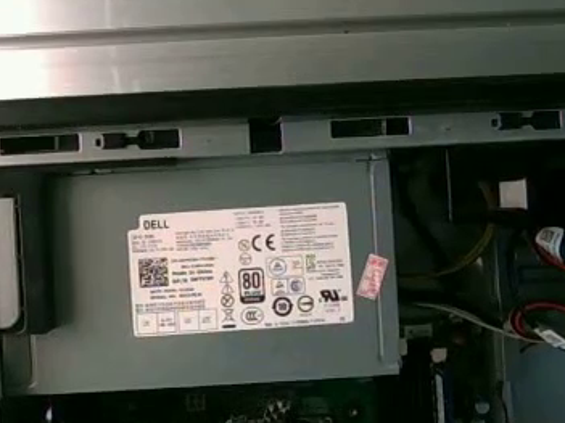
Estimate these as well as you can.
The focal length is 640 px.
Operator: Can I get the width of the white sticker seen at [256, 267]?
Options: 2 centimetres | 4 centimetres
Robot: 4 centimetres
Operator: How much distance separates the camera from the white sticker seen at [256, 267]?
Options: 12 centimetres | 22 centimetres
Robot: 22 centimetres
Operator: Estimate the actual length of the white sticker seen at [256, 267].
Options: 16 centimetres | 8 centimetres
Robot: 8 centimetres
